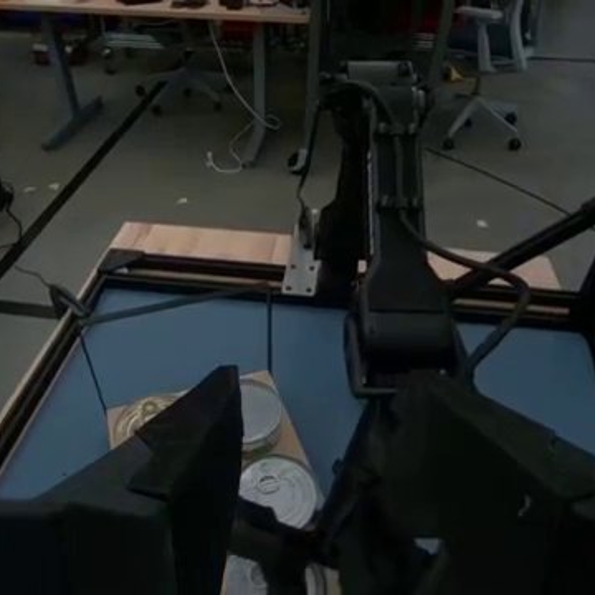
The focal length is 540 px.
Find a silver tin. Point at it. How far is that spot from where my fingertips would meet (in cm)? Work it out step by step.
Where the fingertips would meet: pixel (332, 396), depth ~ 11.0 cm
Silver tin: pixel (263, 405), depth ~ 58.4 cm
Forward = object depth - fingertip depth = 58.4 - 11.0 = 47.4 cm
Right of the fingertips ~ -3.1 cm
Down from the fingertips ~ 9.3 cm
Distance = sqrt(forward**2 + right**2 + down**2) = sqrt(47.4**2 + (-3.1)**2 + 9.3**2) = 48.4 cm
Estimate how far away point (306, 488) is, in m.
0.53
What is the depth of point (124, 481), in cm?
6.2
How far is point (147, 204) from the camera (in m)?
2.70
